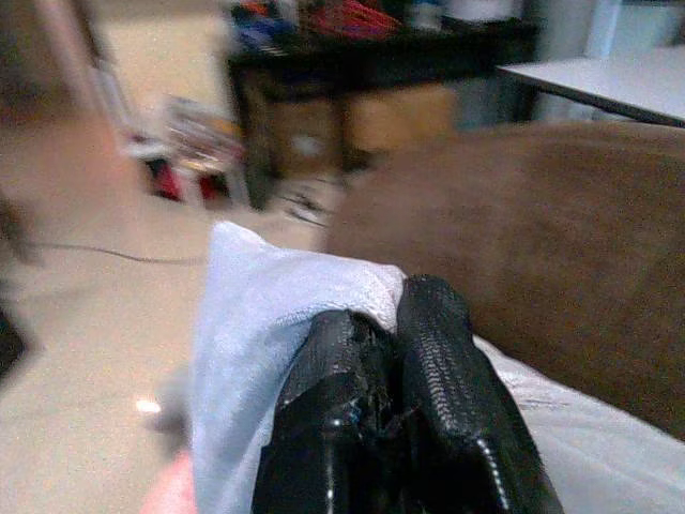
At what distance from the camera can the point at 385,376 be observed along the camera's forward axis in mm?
69

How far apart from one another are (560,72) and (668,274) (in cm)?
62.9

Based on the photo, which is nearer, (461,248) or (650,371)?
(650,371)

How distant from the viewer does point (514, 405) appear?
0.06 m

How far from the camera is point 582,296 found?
565 millimetres

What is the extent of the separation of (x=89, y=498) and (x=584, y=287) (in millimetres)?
1093

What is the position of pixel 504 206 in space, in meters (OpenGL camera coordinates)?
(0.241, 0.075, -0.648)

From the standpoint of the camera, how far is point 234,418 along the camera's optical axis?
0.09 meters

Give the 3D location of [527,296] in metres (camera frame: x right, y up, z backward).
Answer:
(0.270, -0.059, -0.637)

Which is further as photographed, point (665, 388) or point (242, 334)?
point (665, 388)

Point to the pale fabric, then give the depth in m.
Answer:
(257, 311), 0.096 m

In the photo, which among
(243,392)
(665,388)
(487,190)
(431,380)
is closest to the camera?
(431,380)

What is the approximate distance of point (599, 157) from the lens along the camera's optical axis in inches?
22.87

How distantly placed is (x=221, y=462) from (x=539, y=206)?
615 mm

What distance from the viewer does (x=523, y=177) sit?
0.64m

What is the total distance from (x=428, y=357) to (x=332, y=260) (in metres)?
0.04

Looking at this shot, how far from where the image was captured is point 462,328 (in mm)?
75

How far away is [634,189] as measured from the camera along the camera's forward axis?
53.8 centimetres
